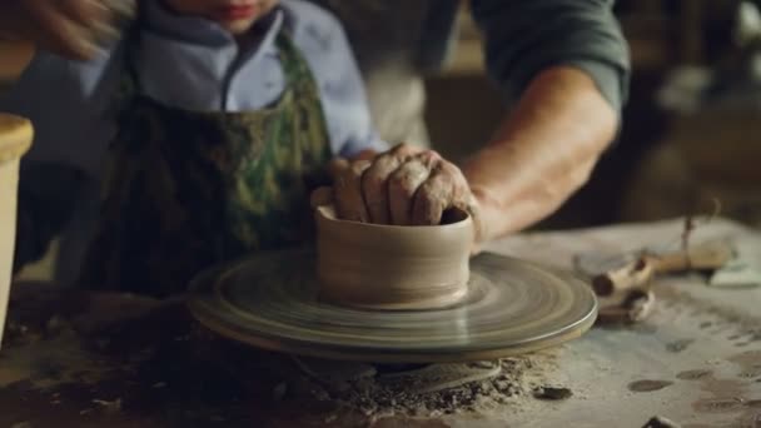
(1) distance camera the ceramic vessel at (392, 262)
Solution: 1.24 m
(2) So which is further, the green patterned apron at (205, 184) or the pottery wheel at (392, 337)?
Solution: the green patterned apron
(3) How far does the pottery wheel at (392, 337) extend at its longest?
Solution: 0.31 m
(4) Find the real distance, not the image one, between the ceramic vessel at (392, 262) and the pottery wheel at (392, 337).
Solution: 0.07 m
